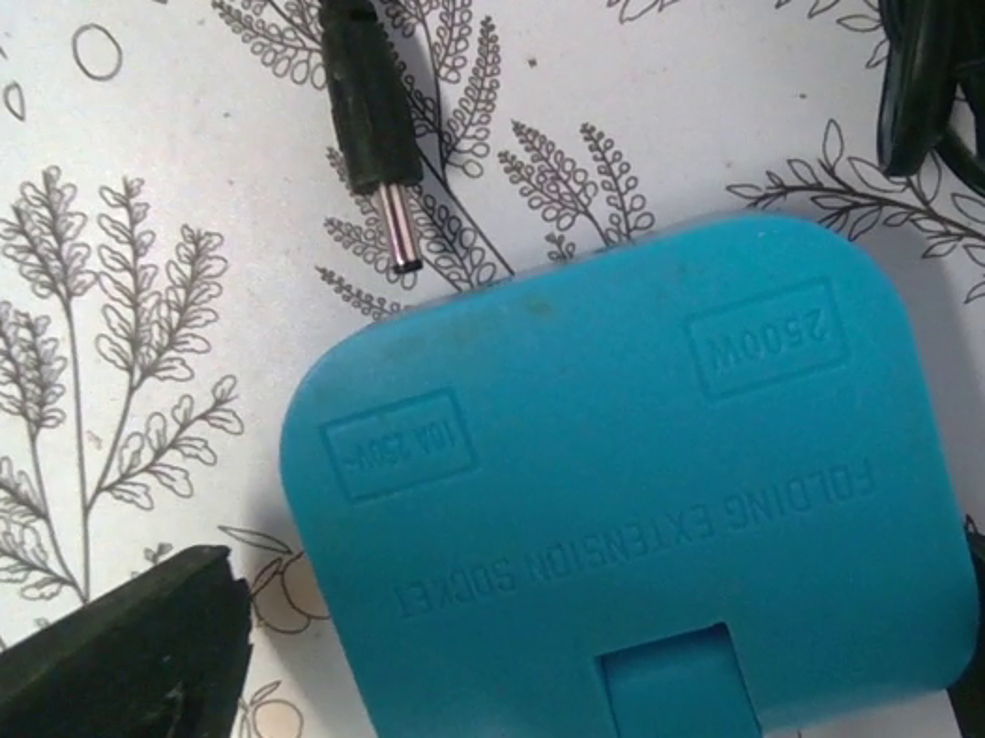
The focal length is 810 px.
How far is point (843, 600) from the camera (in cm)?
8.1
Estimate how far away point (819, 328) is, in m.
0.078
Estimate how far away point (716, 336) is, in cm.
7.8
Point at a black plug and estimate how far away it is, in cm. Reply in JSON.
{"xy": [371, 115], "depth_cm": 8.5}
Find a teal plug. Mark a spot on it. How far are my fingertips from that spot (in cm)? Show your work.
Where the fingertips would meet: at (603, 587), depth ≈ 9.5 cm
Teal plug: at (615, 476), depth ≈ 8.0 cm
Ahead = object depth − fingertip depth = 8.0 − 9.5 = -1.5 cm
Right of the fingertips ≈ 0.1 cm
Down from the fingertips ≈ -1.7 cm
Total distance = √(ahead² + right² + down²) = √((-1.5)² + 0.1² + (-1.7)²) = 2.3 cm
